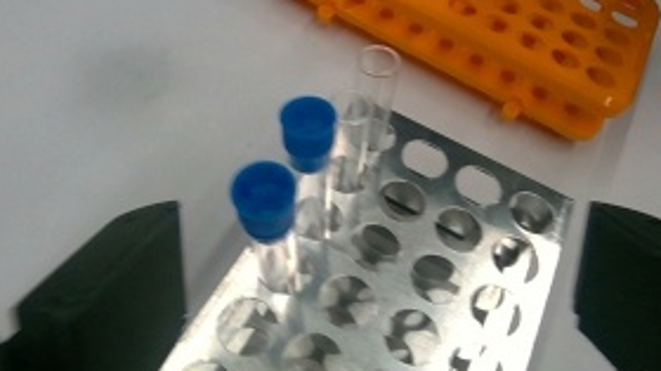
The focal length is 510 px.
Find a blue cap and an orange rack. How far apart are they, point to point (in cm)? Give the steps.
Blue cap: at (308, 119), depth ≈ 14.5 cm
Orange rack: at (534, 27), depth ≈ 32.0 cm
Difference across the image ≈ 15.7 cm
Depth difference = 32.0 - 14.5 = 17.5 cm
Total distance = √(difference across the image² + depth difference²) = √(15.7² + 17.5²) = 23.5 cm
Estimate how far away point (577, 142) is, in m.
0.328
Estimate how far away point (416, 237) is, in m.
0.187
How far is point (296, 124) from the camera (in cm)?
14.4
